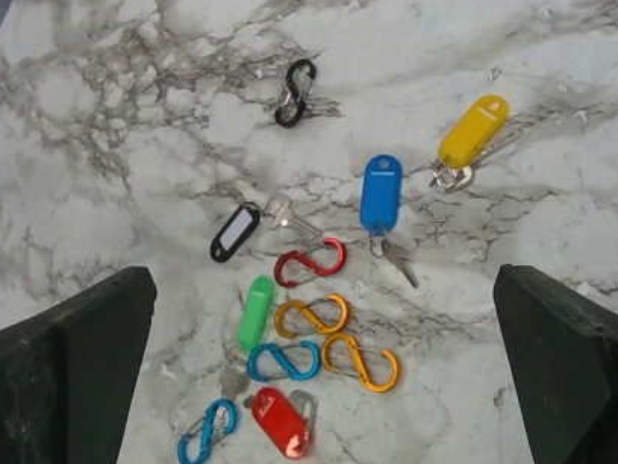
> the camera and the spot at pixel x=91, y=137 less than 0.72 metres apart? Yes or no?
yes
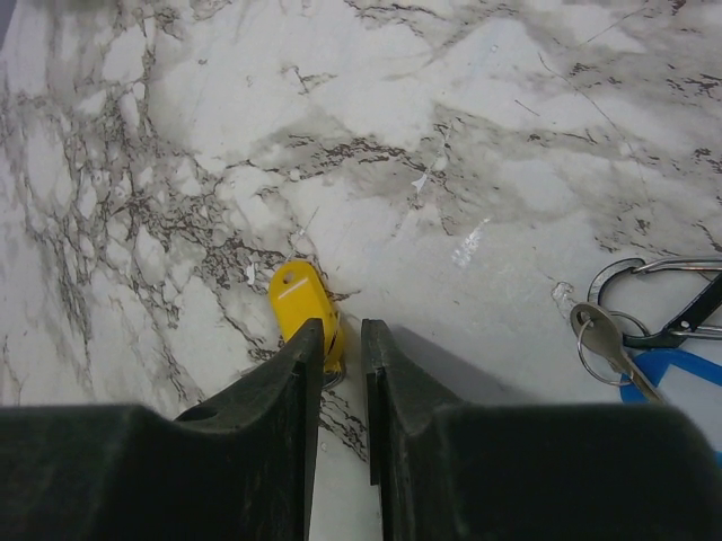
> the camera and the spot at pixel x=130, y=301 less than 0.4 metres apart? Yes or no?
yes
